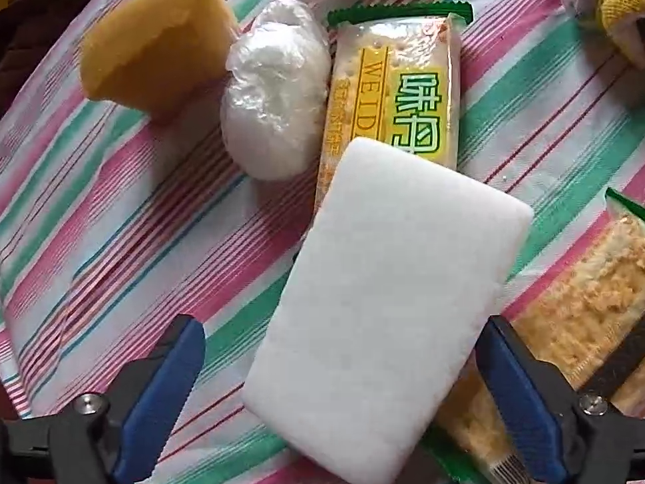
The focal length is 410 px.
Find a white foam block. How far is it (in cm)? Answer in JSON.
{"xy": [409, 251], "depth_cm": 10.4}
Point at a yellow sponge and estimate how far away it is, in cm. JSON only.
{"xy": [161, 43], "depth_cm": 15.1}
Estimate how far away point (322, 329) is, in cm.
11.1
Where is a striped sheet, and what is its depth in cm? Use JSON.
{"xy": [91, 224], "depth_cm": 20.2}
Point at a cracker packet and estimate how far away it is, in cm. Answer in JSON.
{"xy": [394, 88], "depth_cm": 14.2}
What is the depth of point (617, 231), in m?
0.11
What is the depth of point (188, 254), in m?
0.18
